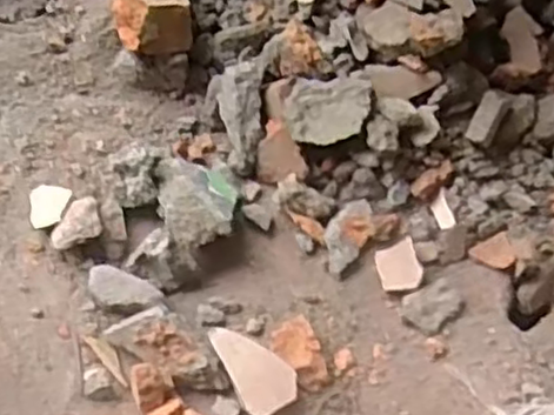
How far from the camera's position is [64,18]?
66.1cm

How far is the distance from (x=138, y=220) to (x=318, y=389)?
0.596 ft

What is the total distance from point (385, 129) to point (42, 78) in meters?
0.281

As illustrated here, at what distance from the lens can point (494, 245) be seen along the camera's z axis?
60.4 centimetres

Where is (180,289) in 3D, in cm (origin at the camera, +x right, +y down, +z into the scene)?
(-7.1, 6.1, 58.3)

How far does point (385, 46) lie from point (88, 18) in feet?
0.815

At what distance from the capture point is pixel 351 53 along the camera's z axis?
24.69 inches

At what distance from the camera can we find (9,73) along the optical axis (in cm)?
63.7

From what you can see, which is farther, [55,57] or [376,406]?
[55,57]

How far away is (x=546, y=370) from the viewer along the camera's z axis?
571 millimetres

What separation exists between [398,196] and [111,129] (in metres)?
0.234

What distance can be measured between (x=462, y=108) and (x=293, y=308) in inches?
7.87

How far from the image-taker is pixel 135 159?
1.944 ft

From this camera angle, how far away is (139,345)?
54.8 centimetres

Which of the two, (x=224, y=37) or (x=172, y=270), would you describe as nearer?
(x=172, y=270)

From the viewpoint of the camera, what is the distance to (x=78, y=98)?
64.5 cm

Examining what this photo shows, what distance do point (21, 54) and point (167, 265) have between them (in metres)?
0.229

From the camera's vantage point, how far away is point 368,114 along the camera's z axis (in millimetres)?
603

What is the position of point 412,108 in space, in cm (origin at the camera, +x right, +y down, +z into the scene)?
(9.9, -7.3, 60.1)

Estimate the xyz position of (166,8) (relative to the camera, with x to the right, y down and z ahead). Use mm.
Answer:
(-85, -154, 608)
